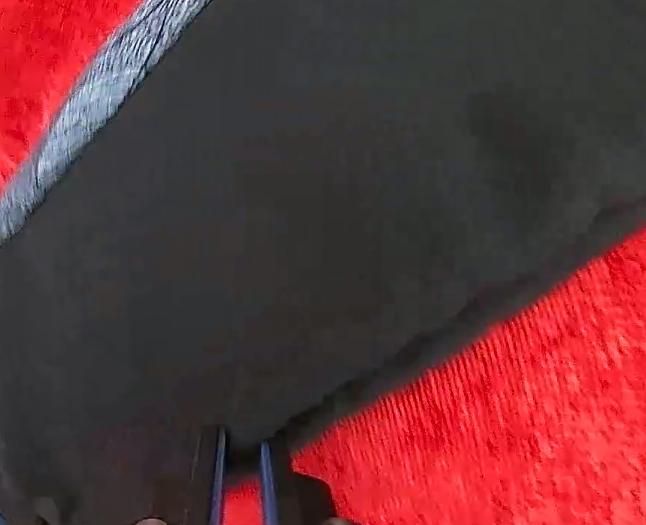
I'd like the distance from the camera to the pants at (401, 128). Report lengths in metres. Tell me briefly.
Looks like 0.112 m.

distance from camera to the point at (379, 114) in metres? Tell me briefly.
Estimated at 0.115 m.

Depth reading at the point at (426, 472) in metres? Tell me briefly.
It's roughly 0.104 m from the lens.

